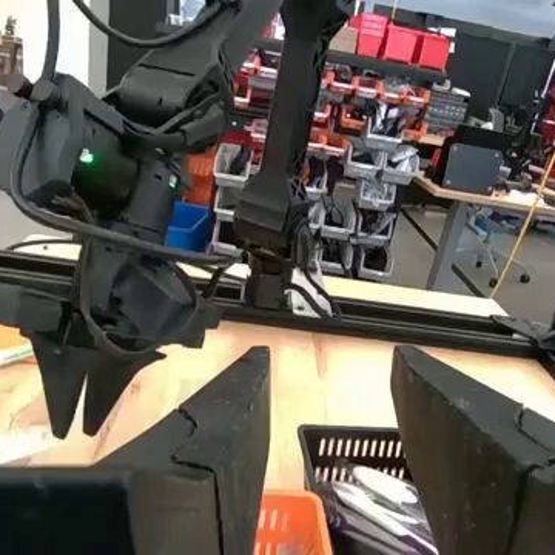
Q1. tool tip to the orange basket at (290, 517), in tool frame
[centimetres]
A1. left by 0.5 cm, then down by 18.9 cm, then forward by 14.0 cm

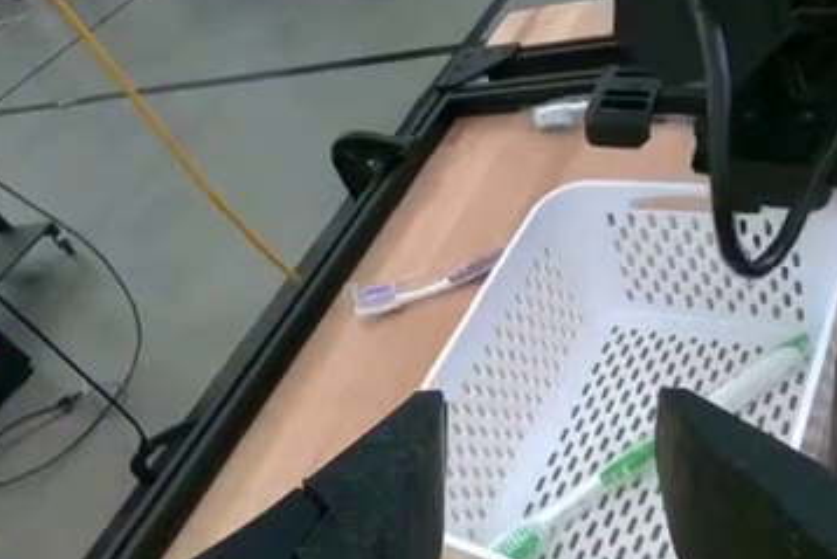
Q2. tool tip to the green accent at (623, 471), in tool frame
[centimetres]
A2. right by 5.5 cm, then down by 14.1 cm, then forward by 19.6 cm

